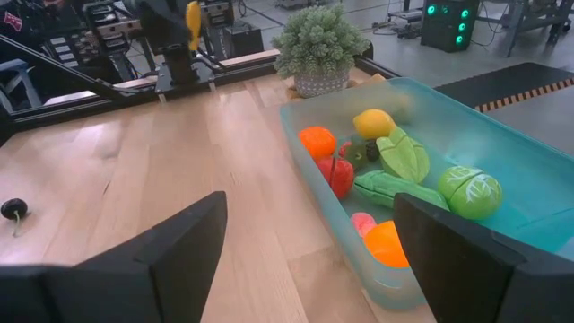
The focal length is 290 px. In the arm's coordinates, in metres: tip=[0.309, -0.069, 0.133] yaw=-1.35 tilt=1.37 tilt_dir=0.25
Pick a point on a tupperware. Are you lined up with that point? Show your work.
Tupperware: pixel (529, 170)
Where the gripper would land if it went straight down: below the image
Gap right in the image ≈ 0.201 m
Gap up in the image ≈ 0.135 m
Image right, in the arm's axes = (cos(yaw), sin(yaw)) = (cos(-1.35), sin(-1.35)) = (0.219, -0.976)
Image up, in the arm's axes = (-sin(yaw), cos(yaw)) = (0.976, 0.219)
Move = gap right × image right + gap up × image up = 0.201 × (0.219, -0.976) + 0.135 × (0.976, 0.219) = (0.176, -0.167) m
Goal = tip + move = (0.309, -0.069) + (0.176, -0.167) = (0.485, -0.236) m
Distance to move = √(0.176² + (-0.167)²) = 0.243 m
Lined up (within 0.02 m)? 0.243 ≥ 0.02, so no
